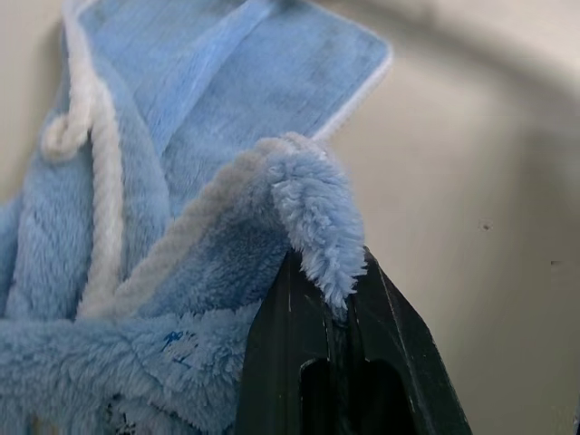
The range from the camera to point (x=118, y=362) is 7.3 centimeters.
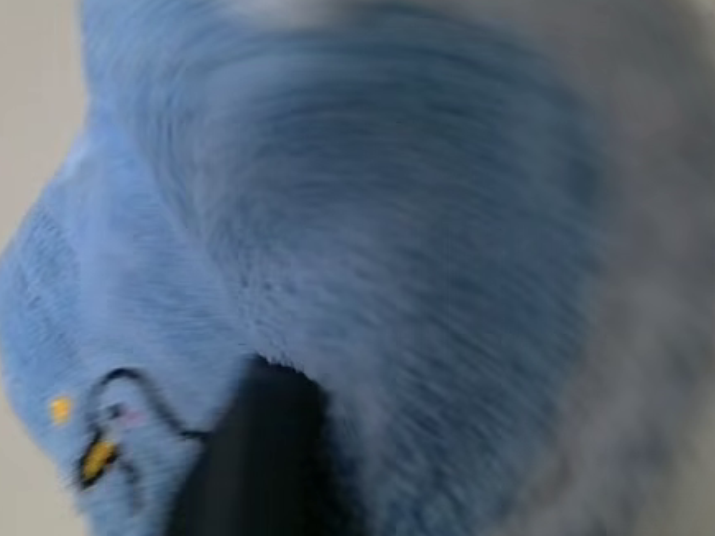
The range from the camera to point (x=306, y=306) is 7.9 centimeters.
